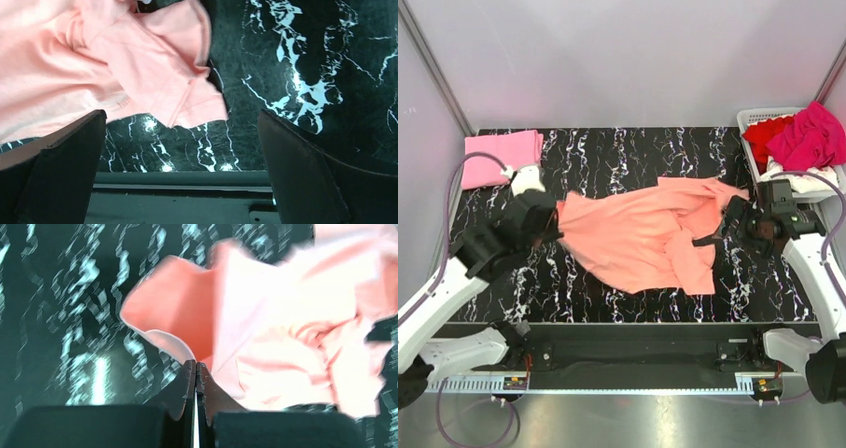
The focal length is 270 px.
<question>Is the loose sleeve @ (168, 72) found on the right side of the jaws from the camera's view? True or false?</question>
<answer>False</answer>
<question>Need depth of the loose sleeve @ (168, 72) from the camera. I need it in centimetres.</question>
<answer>26.8 centimeters</answer>
